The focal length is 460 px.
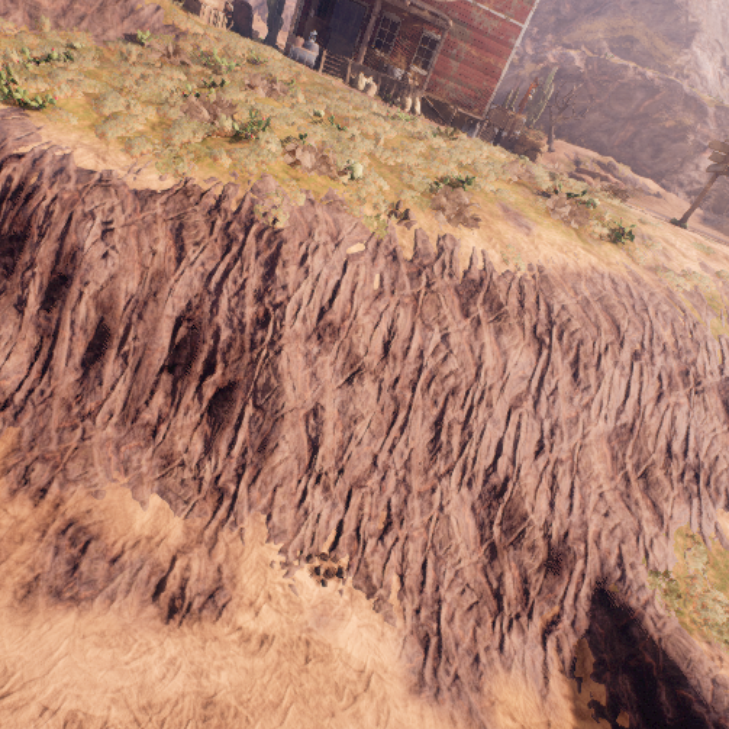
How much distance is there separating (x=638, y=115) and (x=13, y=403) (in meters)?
39.6

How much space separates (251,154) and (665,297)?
10.8 meters

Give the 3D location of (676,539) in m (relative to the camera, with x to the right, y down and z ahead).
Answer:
(6.22, 3.47, 10.09)

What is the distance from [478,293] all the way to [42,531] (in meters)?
8.98

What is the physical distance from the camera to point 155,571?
749 cm

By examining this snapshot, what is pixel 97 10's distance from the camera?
1280 centimetres

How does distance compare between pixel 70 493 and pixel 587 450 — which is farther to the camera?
pixel 587 450

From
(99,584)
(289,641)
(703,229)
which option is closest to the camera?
(99,584)

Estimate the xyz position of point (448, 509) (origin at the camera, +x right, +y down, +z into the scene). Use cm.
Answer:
(157, 274, 929)

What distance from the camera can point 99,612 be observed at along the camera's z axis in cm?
673

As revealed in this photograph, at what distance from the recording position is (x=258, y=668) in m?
7.05

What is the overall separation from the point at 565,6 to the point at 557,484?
51.1 meters

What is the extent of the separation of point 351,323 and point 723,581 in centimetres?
876

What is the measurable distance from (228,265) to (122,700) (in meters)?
6.62

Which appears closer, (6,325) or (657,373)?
(6,325)

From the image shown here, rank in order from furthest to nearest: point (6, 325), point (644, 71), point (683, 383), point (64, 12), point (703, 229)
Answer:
1. point (644, 71)
2. point (703, 229)
3. point (64, 12)
4. point (683, 383)
5. point (6, 325)

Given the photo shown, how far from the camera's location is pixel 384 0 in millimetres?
17855

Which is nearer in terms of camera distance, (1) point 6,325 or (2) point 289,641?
(2) point 289,641

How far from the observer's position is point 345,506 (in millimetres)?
8904

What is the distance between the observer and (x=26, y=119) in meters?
8.73

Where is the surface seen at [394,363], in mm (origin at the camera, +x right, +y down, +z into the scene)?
(565, -65, 9192)

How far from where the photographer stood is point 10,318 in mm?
8039

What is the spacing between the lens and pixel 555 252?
1173cm
